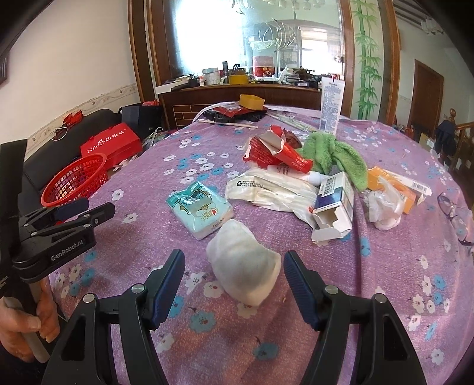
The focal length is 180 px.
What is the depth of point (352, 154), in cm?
21.1
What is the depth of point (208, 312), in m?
0.134
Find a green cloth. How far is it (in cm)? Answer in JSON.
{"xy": [335, 154], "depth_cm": 22.1}
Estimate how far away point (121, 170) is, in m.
0.332
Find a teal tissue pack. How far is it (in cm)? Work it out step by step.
Pixel: (198, 213)
Opposite edges: (181, 222), (216, 192)
Size in pixels = sqrt((216 - 181)^2 + (222 - 192)^2) = 46 px
True size: about 5.5 cm
Depth = focal length * true size / size in pixels = 180 * 5.5 / 46 = 21.5 cm
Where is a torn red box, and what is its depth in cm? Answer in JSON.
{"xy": [275, 154], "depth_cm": 19.6}
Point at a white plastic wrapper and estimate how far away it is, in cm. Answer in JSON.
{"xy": [267, 189], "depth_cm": 21.7}
